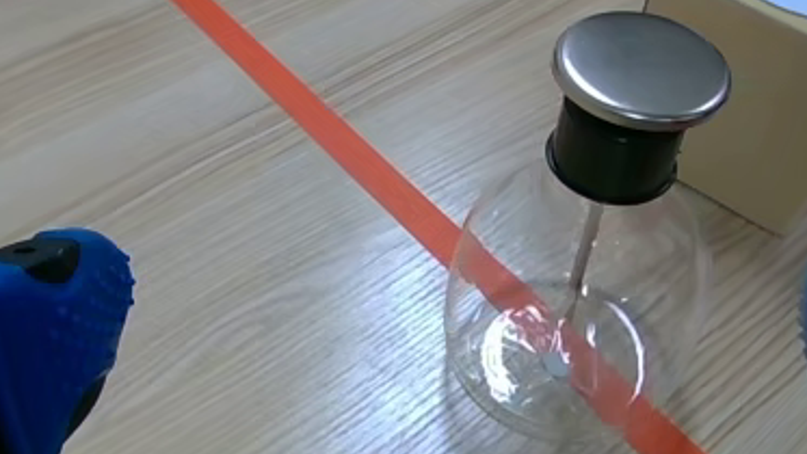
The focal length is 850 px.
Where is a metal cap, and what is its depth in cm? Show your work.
Location: (641, 72)
Edge pixels: (555, 50), (727, 93)
Size in the image = √((727 - 555)² + (93 - 50)²) = 177 px
Real size ≈ 4.8 cm
Depth = focal length · real size / size in the image = 850 · 4.8 / 177 = 23.1 cm
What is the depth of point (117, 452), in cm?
32.8
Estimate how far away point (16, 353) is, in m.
0.089
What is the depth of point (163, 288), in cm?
37.7
